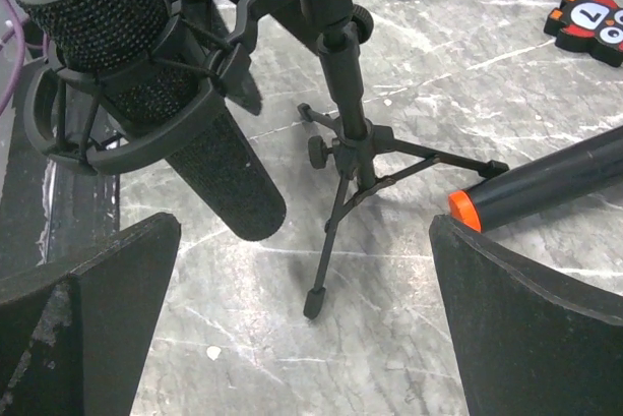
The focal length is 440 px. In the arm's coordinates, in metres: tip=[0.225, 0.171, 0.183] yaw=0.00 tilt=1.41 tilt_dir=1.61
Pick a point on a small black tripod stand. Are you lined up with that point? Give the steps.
Small black tripod stand: at (340, 19)
Where the gripper would land if lowered straight down: (361, 329)
Error right in the image ~ 0.016 m (measured in the arm's xy plane; from this camera angle, the point appears left of the landing spot)
Error up in the image ~ 0.095 m
Image right, in the arm's axes = (cos(yaw), sin(yaw)) = (cos(0.00), sin(0.00)) = (1.000, 0.000)
Image up, in the arm's axes = (-sin(yaw), cos(yaw)) = (0.000, 1.000)
Move = error right * image right + error up * image up = 0.016 * (1.000, 0.000) + 0.095 * (0.000, 1.000) = (0.016, 0.095) m
Target = tip + move = (0.225, 0.171) + (0.016, 0.095) = (0.241, 0.266) m
Length of the move = sqrt(0.016**2 + 0.095**2) = 0.096 m
Lined up (within 0.02 m)? 0.096 >= 0.02, so no
